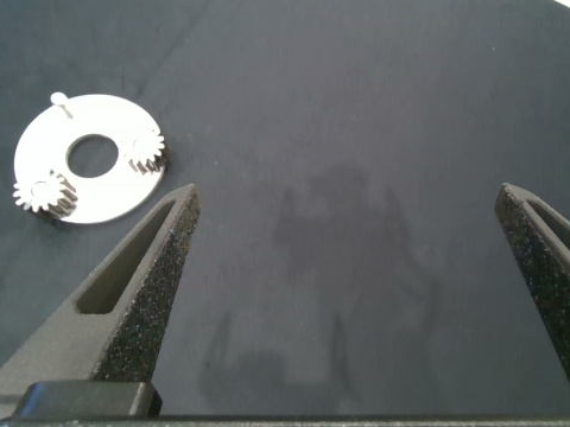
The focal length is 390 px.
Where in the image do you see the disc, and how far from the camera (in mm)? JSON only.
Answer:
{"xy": [105, 189], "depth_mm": 384}

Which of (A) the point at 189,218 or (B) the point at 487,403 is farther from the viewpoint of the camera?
(B) the point at 487,403

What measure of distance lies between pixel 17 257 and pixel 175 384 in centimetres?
18.5

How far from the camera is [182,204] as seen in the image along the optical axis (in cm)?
11.5

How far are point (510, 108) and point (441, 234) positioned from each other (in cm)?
19.7

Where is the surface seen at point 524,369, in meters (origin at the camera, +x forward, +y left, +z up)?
(0.362, -0.236, -0.154)

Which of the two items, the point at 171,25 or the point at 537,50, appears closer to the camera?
the point at 171,25

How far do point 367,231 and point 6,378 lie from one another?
354 mm

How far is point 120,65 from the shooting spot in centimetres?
43.7

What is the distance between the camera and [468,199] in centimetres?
41.4

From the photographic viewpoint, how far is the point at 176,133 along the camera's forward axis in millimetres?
415

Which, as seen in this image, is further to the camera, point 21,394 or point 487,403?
point 487,403

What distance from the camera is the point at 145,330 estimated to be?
0.087m

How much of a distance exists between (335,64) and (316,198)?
0.569ft

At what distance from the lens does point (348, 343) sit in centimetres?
36.0

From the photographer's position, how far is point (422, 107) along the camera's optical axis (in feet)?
1.466

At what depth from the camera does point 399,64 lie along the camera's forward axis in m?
0.464

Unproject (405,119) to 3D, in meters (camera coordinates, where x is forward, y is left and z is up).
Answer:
(0.440, -0.141, 0.110)
